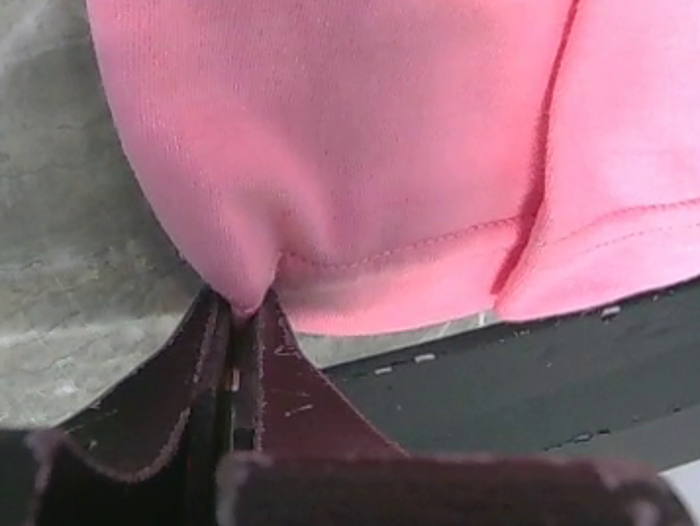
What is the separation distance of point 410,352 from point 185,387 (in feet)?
0.337

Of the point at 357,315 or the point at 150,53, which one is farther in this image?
the point at 357,315

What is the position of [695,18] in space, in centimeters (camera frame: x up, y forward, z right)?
(4.1, 13.1, 5.7)

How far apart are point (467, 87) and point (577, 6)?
0.021 metres

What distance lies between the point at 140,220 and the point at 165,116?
0.087ft

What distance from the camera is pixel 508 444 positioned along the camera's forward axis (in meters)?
0.238

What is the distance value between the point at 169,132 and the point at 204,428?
0.048m

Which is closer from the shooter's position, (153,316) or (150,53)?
(150,53)

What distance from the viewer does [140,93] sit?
0.345 ft

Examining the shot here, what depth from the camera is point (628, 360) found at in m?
0.229

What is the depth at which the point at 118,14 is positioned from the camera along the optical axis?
0.096 meters

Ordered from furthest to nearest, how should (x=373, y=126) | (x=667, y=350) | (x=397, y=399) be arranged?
(x=667, y=350) > (x=397, y=399) > (x=373, y=126)

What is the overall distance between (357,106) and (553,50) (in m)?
0.034

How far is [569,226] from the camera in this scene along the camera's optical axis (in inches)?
6.03

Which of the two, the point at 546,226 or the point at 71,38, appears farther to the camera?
the point at 546,226

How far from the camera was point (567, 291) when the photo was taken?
0.168 meters

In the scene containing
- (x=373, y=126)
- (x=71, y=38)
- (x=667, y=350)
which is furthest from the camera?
(x=667, y=350)

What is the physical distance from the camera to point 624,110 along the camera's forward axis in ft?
0.457

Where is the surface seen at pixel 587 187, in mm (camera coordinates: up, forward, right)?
(14, 148, 44)

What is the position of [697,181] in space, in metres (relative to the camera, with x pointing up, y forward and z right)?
(0.017, 0.160, 0.069)

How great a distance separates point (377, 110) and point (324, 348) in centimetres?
6.9

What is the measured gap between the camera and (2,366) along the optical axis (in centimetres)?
14.3

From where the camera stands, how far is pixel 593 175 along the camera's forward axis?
0.482 ft
